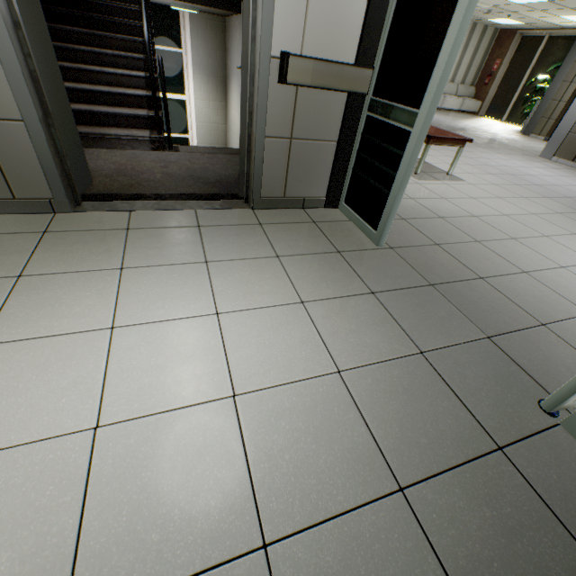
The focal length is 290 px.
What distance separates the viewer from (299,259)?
209cm

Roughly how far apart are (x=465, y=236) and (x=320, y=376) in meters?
2.33

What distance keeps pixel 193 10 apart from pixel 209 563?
302 inches

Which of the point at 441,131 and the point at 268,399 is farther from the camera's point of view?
the point at 441,131

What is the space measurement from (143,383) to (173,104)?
805 cm

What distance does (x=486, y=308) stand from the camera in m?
1.93

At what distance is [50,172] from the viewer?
78.2 inches

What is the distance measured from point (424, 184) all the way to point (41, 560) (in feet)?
15.1

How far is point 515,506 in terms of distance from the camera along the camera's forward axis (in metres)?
1.03

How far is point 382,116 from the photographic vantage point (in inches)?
86.7

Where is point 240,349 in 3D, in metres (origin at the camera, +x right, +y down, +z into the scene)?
(-0.23, 0.30, 1.40)

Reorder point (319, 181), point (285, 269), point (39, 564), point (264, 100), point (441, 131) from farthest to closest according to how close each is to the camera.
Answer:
point (441, 131) → point (319, 181) → point (264, 100) → point (285, 269) → point (39, 564)

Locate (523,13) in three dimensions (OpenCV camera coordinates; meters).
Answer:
(8.17, -9.52, 10.00)

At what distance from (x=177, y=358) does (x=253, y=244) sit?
1.10m

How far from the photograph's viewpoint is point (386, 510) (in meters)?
0.96

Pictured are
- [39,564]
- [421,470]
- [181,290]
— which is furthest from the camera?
[181,290]

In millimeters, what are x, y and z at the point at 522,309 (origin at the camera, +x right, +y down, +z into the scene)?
(1605, 145, 1972)

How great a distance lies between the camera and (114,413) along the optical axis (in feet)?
3.59

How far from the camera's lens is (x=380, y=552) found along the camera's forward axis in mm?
880

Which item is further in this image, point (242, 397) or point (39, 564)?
point (242, 397)

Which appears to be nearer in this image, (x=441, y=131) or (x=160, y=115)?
(x=160, y=115)

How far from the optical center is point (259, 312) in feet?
5.30

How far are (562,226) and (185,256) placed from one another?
13.7 feet
